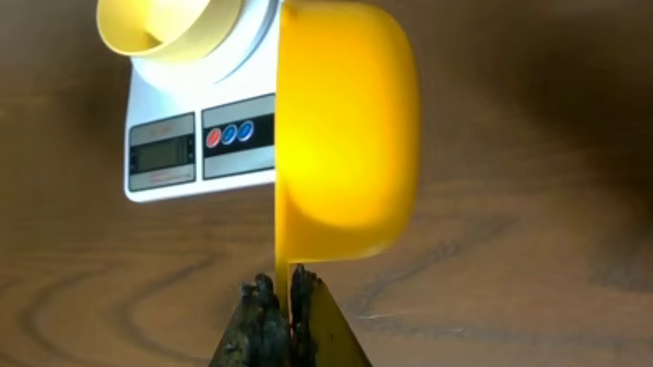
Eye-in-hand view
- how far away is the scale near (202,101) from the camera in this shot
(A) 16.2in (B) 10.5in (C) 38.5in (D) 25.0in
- A
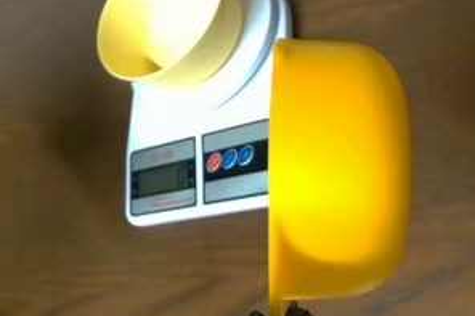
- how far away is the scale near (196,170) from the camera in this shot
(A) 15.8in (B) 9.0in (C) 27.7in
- A
